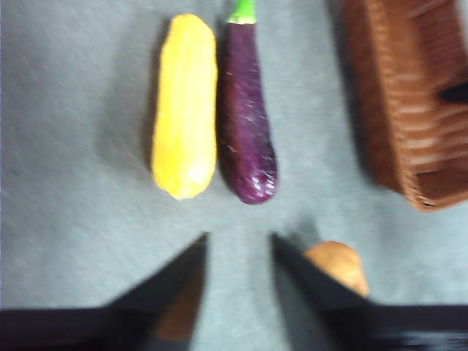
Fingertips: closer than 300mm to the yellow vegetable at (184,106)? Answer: Yes
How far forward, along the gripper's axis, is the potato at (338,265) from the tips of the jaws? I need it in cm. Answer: Roughly 10.0cm
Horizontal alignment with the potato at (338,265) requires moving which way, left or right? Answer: Right
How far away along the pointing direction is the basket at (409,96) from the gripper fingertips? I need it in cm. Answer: Roughly 32.8cm
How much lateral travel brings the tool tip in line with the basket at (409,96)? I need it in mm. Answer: 221mm right
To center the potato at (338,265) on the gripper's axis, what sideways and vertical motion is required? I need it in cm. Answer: 7.6cm right, then 8.2cm down
